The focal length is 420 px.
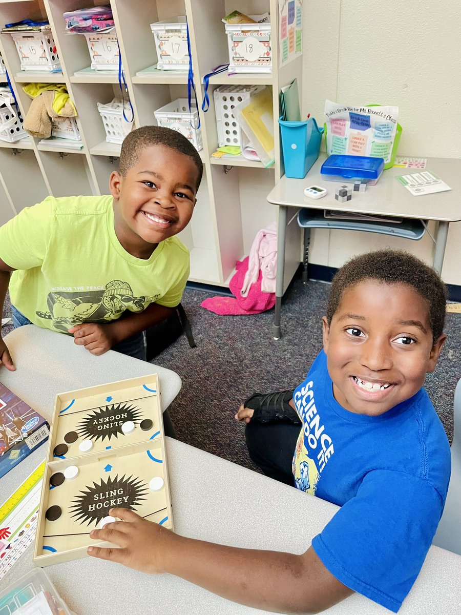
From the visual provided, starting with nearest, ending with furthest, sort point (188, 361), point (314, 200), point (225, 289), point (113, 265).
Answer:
point (113, 265)
point (314, 200)
point (188, 361)
point (225, 289)

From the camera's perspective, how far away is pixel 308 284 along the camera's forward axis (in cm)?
254

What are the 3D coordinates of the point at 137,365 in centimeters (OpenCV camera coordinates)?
(-22, 14, 100)

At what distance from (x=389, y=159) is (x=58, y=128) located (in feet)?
5.92

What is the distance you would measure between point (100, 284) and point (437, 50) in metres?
1.66

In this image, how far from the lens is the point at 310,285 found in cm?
253

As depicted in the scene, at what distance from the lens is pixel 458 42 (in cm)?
168

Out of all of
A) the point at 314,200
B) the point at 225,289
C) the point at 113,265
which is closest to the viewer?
the point at 113,265

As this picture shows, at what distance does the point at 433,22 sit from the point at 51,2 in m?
1.66

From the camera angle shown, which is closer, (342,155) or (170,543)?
(170,543)

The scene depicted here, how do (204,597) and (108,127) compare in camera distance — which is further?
(108,127)

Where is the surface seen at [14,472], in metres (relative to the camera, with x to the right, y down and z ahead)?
(-0.41, 0.31, 0.80)

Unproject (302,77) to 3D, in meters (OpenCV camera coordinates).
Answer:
(0.34, -1.08, 1.98)

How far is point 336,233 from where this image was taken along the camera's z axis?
2.35 m

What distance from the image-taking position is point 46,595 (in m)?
0.61

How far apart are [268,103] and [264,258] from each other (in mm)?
746

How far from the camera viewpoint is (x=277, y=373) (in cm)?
195

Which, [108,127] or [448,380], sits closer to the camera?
[448,380]

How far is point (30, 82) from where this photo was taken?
7.27 feet

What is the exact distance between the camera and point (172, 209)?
42.7 inches

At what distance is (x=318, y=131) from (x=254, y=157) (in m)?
0.31

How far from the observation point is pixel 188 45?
179cm

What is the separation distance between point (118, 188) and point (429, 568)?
1.07m
